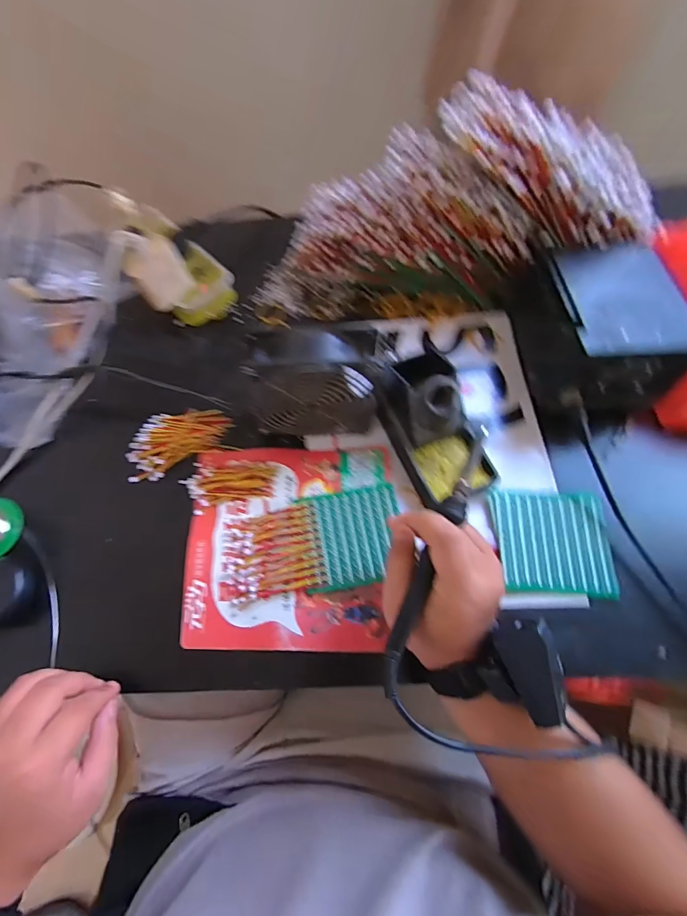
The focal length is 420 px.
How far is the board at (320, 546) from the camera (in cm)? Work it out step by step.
Endpoints: (220, 562), (389, 535)
True size ≈ 16.5 cm
Apparent size = √((389 - 220)² + (562 - 535)²) = 171 px
Distance = focal length × true size / apparent size = 420 × 16.5 / 171 = 40.5 cm
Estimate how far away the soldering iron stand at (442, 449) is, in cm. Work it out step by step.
Endpoints: (396, 363), (465, 518)
True size ≈ 16.4 cm
Apparent size = √((465 - 396)² + (518 - 363)²) = 170 px
Distance = focal length × true size / apparent size = 420 × 16.4 / 170 = 40.5 cm
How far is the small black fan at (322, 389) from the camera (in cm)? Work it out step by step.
Endpoints: (244, 369), (384, 369)
True size ≈ 13.6 cm
Apparent size = 384 - 244 = 140 px
Distance = focal length × true size / apparent size = 420 × 13.6 / 140 = 40.8 cm
